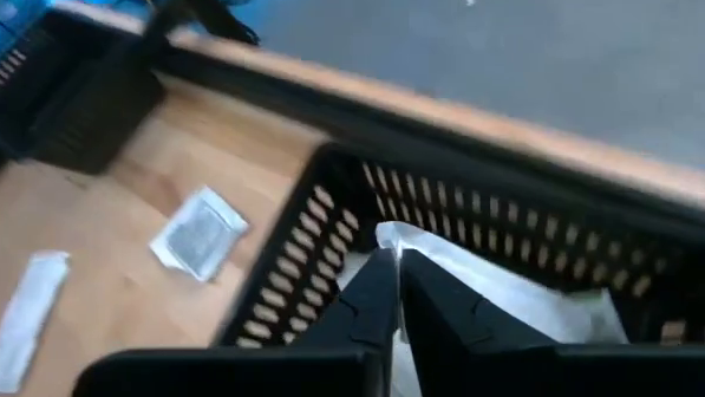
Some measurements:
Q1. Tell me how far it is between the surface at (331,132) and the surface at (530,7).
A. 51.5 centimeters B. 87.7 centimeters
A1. B. 87.7 centimeters

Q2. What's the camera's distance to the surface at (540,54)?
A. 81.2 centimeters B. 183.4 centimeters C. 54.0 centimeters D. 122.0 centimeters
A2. A. 81.2 centimeters

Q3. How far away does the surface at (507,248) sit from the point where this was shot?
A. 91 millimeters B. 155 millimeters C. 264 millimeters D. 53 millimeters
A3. B. 155 millimeters

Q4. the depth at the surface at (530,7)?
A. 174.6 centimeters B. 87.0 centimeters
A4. B. 87.0 centimeters

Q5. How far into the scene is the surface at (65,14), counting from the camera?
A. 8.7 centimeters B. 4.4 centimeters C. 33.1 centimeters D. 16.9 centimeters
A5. C. 33.1 centimeters

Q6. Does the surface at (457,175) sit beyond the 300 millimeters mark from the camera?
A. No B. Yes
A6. A. No

